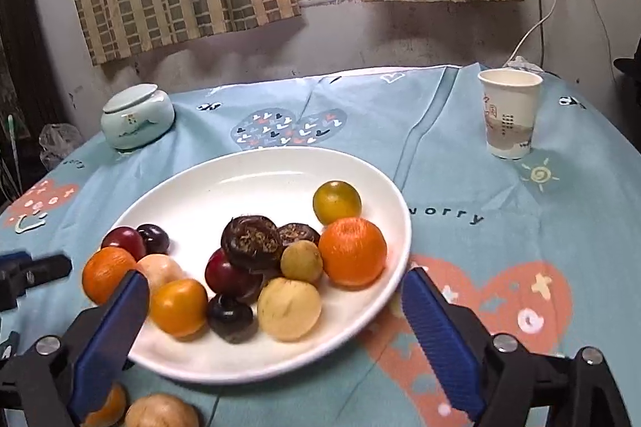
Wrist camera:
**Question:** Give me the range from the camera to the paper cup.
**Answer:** Approx. 11.1in

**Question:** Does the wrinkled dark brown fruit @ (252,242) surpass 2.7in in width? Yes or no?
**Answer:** No

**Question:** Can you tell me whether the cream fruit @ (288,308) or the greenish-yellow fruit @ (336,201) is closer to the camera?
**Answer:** The cream fruit

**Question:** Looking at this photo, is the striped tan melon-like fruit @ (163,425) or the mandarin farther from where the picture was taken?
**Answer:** The mandarin

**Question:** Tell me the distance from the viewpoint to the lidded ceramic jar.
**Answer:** Approx. 21.2in

